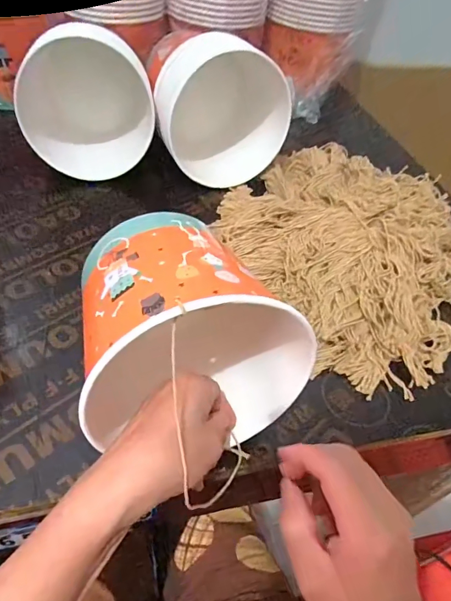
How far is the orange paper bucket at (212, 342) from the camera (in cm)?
31.9
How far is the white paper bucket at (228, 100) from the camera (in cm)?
58.6
